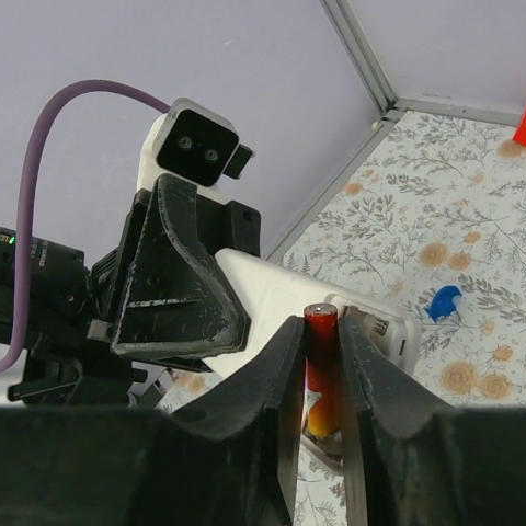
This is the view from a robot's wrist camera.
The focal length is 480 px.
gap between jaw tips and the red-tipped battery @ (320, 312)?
9 mm

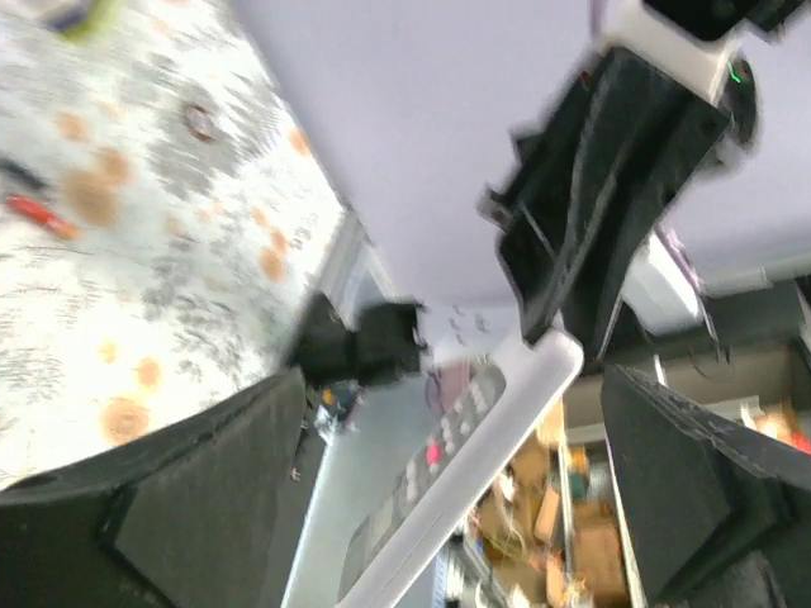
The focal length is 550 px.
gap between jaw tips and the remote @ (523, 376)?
46 mm

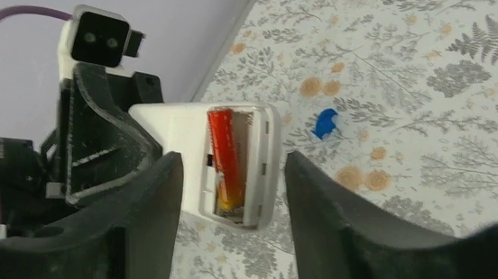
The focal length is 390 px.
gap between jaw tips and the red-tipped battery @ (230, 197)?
19 mm

